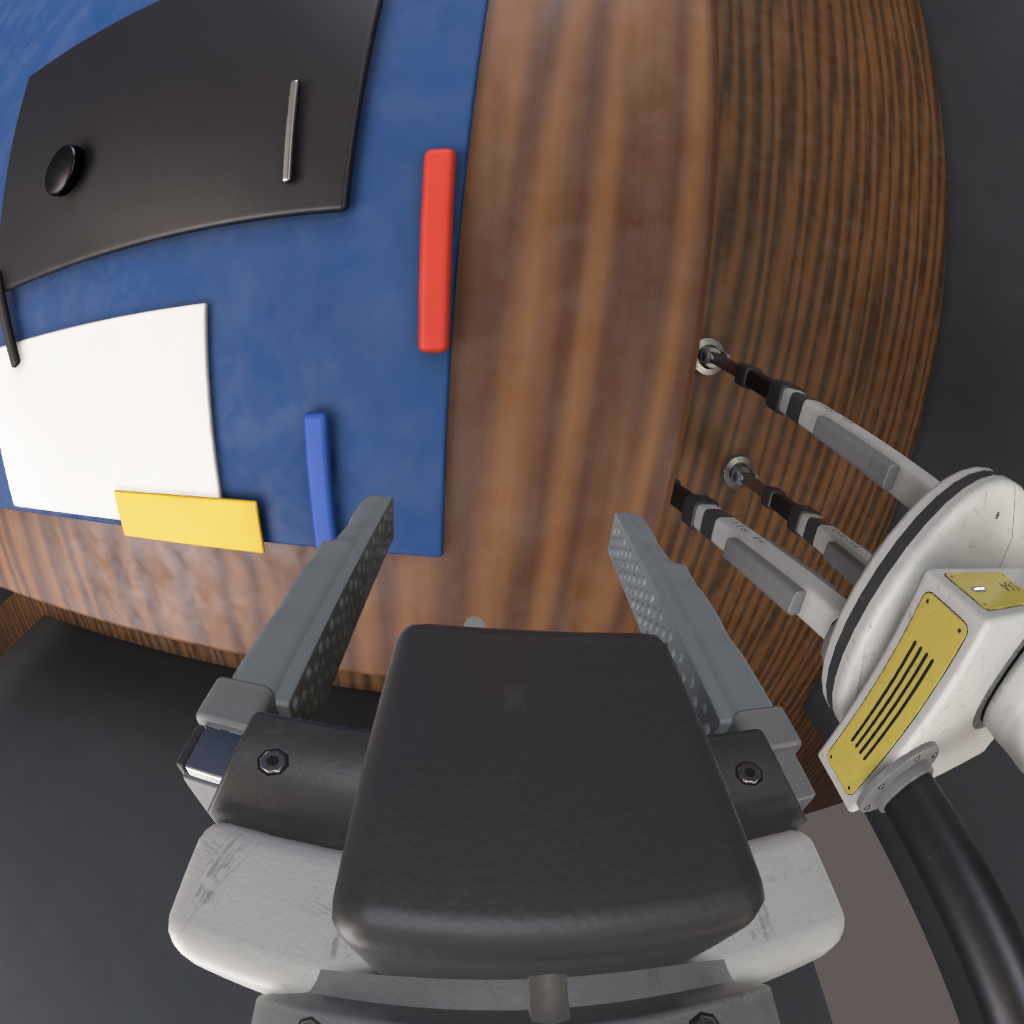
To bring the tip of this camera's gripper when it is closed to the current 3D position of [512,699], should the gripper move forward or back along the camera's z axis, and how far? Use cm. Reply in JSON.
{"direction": "back", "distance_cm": 12.9}

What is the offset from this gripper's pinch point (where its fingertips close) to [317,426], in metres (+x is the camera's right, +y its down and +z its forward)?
(-0.142, -0.068, 0.149)

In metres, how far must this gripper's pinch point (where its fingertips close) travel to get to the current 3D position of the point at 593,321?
0.211

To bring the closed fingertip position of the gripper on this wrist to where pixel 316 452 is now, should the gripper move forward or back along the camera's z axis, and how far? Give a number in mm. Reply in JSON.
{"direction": "forward", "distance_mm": 157}

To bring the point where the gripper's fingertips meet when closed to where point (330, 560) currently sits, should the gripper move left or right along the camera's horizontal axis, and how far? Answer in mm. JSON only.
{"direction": "left", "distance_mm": 46}

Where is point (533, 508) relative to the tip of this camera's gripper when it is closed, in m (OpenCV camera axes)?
(0.020, -0.008, 0.202)

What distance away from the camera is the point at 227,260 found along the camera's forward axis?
0.884ft

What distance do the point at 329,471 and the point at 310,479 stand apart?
0.017 m

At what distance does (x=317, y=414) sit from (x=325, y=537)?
0.102 meters

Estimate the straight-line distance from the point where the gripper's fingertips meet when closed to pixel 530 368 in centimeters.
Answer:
19.1

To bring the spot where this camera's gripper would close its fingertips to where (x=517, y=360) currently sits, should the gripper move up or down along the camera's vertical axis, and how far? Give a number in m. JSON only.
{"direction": "up", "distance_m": 0.115}

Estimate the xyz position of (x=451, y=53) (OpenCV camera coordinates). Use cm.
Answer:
(-4.4, -33.2, 21.2)

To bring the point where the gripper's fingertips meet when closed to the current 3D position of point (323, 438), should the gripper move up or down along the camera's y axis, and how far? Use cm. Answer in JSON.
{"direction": "up", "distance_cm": 6.0}

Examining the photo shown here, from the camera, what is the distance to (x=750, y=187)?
83.5 centimetres

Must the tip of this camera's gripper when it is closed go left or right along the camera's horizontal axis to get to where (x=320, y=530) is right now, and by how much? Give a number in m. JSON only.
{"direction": "left", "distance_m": 0.153}

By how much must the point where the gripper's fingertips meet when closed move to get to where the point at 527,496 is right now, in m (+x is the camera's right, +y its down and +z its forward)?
(0.016, -0.017, 0.197)

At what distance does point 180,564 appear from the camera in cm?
38.6

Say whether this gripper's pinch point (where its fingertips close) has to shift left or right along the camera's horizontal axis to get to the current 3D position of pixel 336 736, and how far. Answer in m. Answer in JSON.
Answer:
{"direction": "left", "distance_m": 0.022}

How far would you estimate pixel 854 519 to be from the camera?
1.223 meters

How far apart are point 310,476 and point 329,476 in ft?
0.051
